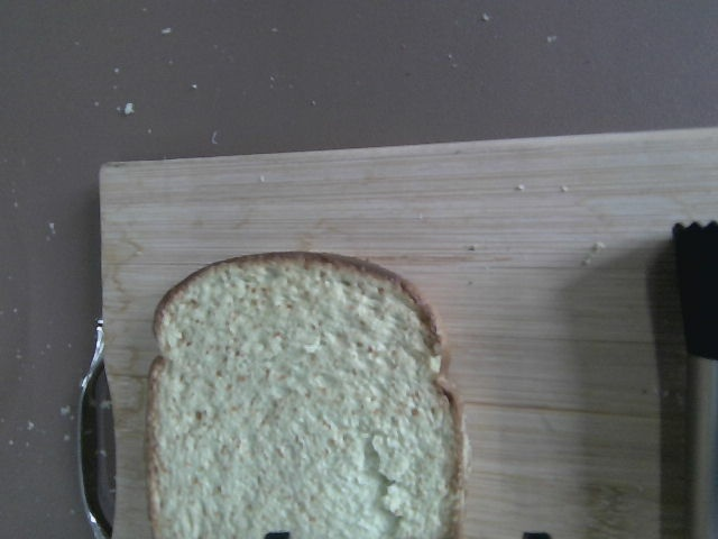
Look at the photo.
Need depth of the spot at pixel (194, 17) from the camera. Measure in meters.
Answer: 0.216 metres from the camera.
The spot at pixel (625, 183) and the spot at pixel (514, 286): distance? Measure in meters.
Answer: approx 0.046 metres
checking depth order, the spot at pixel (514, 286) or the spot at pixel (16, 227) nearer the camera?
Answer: The nearer one is the spot at pixel (514, 286).
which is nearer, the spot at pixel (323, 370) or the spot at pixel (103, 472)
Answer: The closer one is the spot at pixel (323, 370).
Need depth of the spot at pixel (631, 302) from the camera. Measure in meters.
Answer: 0.159 metres, roughly.
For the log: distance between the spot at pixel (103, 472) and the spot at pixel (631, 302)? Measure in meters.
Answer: 0.224 metres or so.
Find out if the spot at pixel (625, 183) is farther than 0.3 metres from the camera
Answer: nope
